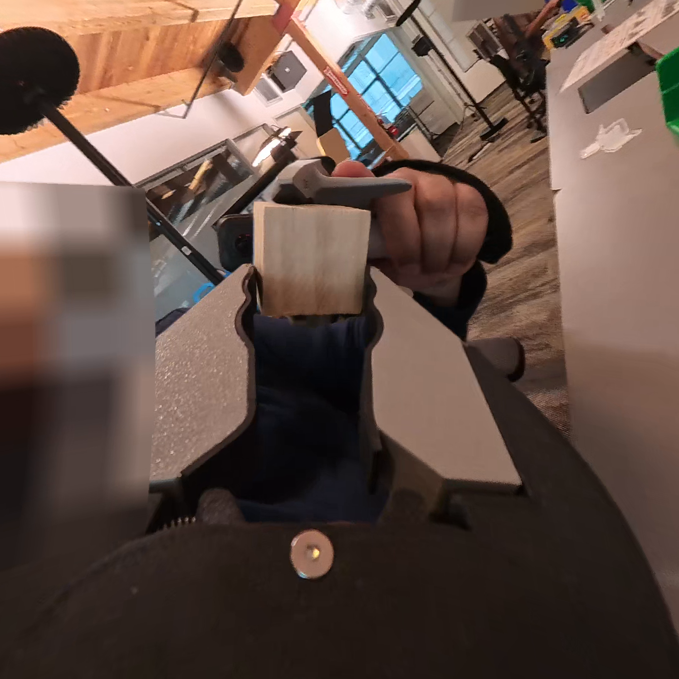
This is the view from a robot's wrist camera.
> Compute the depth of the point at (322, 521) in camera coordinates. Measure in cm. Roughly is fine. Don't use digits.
thirty-four centimetres
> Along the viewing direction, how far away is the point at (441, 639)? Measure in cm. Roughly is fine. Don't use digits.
five centimetres
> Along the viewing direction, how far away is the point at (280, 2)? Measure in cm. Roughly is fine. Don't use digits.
four hundred eight centimetres
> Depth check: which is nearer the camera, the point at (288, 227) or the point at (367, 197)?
the point at (288, 227)
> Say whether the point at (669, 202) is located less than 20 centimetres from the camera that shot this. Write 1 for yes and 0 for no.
0
